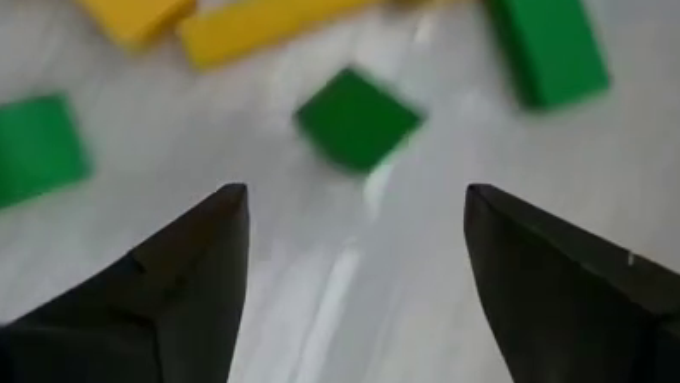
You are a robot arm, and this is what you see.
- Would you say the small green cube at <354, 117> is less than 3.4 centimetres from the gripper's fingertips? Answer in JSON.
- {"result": false}
